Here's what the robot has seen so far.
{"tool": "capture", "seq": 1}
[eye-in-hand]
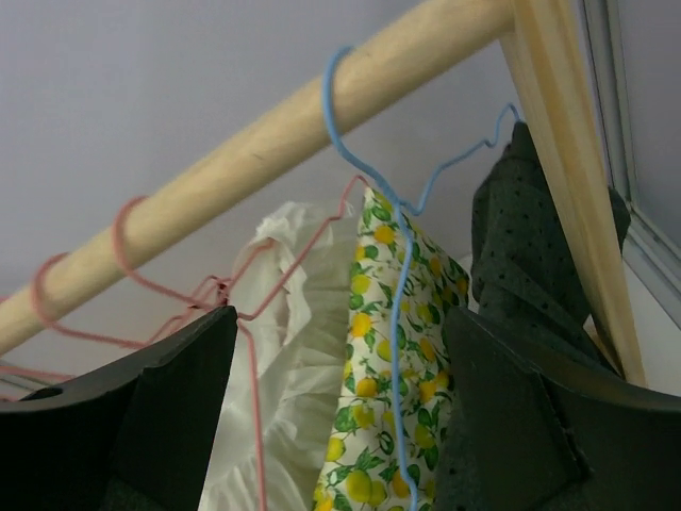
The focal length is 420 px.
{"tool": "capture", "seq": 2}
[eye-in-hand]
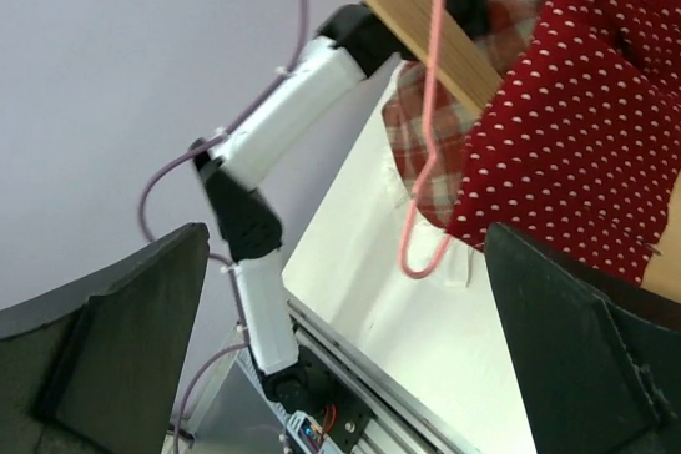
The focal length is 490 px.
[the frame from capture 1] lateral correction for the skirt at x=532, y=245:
right
